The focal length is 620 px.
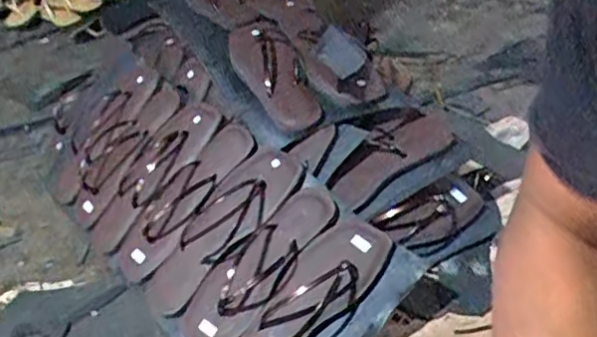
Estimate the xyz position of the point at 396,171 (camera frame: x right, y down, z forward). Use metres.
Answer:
(0.135, 0.005, 0.860)

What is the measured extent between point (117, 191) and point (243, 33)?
0.31 m

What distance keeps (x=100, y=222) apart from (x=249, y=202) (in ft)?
0.88

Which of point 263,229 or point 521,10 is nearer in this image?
point 263,229

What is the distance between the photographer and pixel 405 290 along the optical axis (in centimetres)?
71.9

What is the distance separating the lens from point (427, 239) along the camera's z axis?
81.0 centimetres

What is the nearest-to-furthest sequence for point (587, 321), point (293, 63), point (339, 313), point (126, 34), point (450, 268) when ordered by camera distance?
point (587, 321) < point (339, 313) < point (450, 268) < point (293, 63) < point (126, 34)

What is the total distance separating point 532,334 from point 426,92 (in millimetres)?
919

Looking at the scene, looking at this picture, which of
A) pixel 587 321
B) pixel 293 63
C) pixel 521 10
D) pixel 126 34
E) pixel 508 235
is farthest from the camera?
pixel 521 10

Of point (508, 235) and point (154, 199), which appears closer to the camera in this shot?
point (508, 235)

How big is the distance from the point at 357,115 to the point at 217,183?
0.22 m

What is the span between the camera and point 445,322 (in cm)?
74.6

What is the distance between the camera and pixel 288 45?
3.138ft

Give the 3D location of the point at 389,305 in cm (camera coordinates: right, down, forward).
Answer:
(10.4, 15.6, 71.1)

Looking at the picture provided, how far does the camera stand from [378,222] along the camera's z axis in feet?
2.67

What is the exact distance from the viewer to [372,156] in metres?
0.87

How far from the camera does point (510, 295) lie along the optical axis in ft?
1.26

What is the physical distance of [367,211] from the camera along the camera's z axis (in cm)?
81.8

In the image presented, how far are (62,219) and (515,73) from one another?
893 millimetres

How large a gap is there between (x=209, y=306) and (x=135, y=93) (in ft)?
1.26

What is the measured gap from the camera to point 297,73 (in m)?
0.92

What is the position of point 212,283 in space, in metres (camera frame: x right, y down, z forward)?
(-0.105, 0.140, 0.758)

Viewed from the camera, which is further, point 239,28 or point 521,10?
point 521,10
